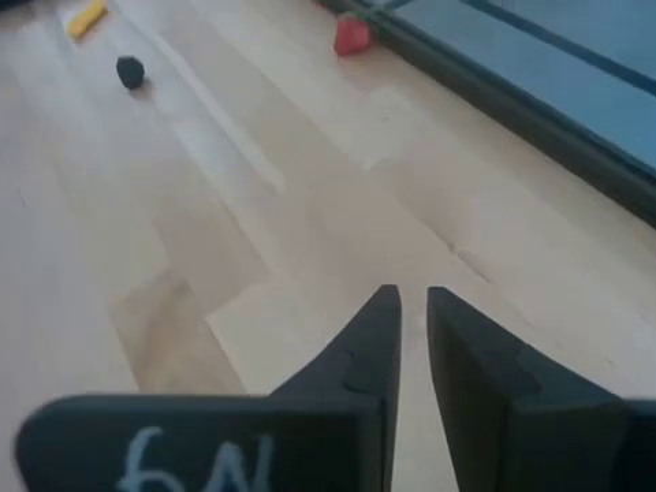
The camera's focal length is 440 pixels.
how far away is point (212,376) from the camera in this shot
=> 24.4cm
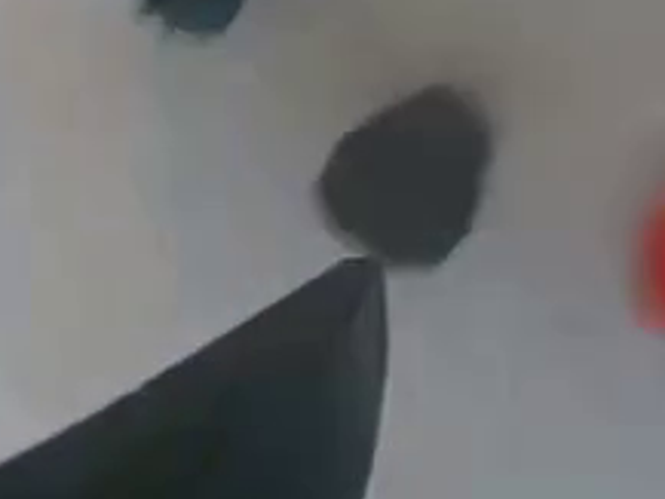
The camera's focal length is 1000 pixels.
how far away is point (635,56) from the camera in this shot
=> 15.1cm
